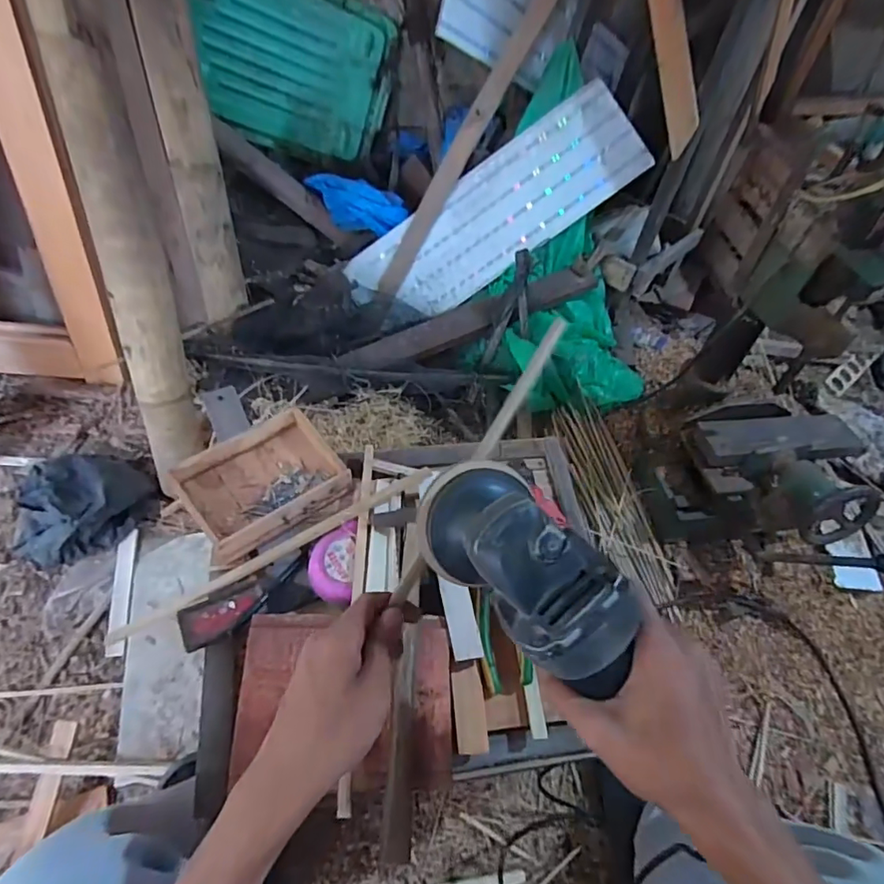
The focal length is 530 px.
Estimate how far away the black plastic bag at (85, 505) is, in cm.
89.4
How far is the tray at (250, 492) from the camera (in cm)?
58.2
